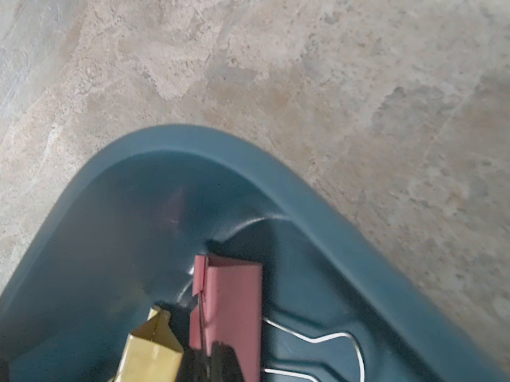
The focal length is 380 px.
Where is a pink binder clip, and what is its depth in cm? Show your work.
Pixel: (224, 277)
Edges: (189, 331), (260, 332)
Size in pixels = sqrt((260 - 189)**2 + (332 - 331)**2) = 71 px
Physical size ~ 2.3 cm
Depth = focal length * physical size / size in pixels = 380 * 2.3 / 71 = 12.3 cm
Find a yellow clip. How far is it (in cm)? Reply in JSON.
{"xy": [152, 351], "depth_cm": 13.0}
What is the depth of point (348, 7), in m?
0.131
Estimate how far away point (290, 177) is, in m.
0.068
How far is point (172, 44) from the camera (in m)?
0.179
